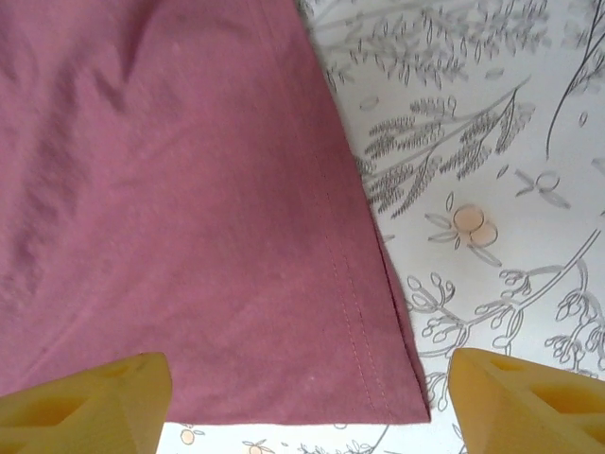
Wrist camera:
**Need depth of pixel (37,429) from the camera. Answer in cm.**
About 5.9 cm.

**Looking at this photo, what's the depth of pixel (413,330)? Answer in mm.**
About 148 mm.

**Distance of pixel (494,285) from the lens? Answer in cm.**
About 13.7 cm.

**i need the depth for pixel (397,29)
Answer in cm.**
About 14.8 cm.

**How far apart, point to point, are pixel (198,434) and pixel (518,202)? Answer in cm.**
About 18.4 cm.

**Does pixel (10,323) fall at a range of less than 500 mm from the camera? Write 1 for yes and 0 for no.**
1

